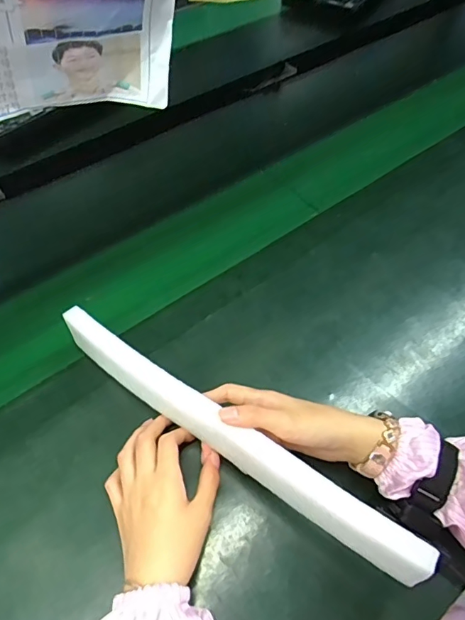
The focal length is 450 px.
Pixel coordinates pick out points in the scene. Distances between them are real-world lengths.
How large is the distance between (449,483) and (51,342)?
0.42m

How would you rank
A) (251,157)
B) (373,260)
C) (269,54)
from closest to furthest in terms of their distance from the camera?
1. (373,260)
2. (251,157)
3. (269,54)

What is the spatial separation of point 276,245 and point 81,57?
331 millimetres

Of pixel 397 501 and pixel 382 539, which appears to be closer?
pixel 382 539

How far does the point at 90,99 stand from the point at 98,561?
36.7 centimetres

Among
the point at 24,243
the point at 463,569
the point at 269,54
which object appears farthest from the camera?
the point at 269,54

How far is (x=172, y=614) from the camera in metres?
0.30

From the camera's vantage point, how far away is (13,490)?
1.333 feet

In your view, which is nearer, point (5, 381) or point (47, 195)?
point (5, 381)

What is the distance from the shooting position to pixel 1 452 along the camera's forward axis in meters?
0.42

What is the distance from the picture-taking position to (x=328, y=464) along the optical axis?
16.23 inches

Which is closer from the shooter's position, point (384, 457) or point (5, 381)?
point (384, 457)

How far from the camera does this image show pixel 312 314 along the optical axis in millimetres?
525

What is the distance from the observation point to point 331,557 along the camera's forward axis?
15.35 inches

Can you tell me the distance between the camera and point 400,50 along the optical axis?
995mm

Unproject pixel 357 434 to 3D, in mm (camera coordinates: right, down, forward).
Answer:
(106, 106, 382)

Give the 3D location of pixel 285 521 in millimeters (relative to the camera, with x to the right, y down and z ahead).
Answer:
(48, 191, 405)

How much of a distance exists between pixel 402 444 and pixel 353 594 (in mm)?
131

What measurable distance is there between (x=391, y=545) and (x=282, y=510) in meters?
0.12

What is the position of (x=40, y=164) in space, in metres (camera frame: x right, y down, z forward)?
(-0.277, -0.210, 0.655)

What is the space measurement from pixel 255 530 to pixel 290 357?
18.2 cm

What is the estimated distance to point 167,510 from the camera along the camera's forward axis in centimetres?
35.7

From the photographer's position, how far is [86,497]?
1.327ft
